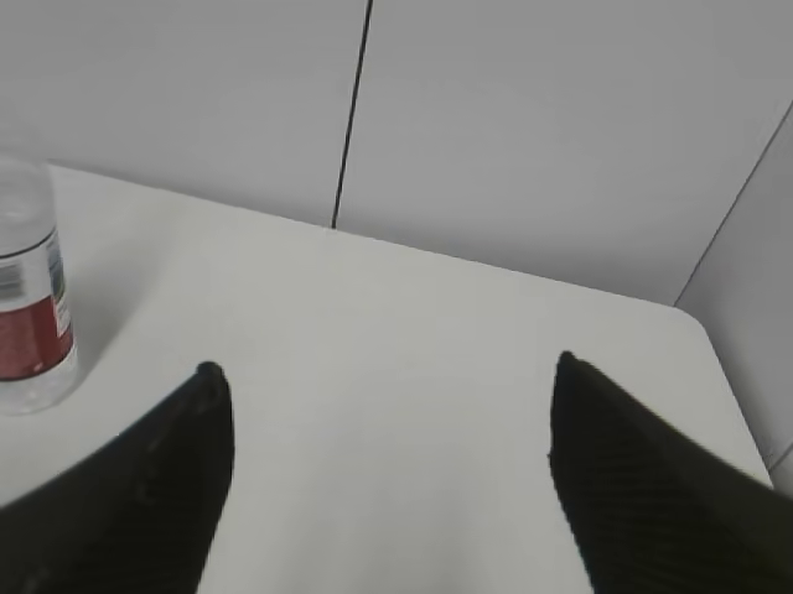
Input: The bottle is on the left or the right of the end effector?
[A] left
[B] right
Output: [A] left
Input: Depth to the bottle, please.
[A] 18.7 cm
[B] 36.1 cm
Output: [B] 36.1 cm
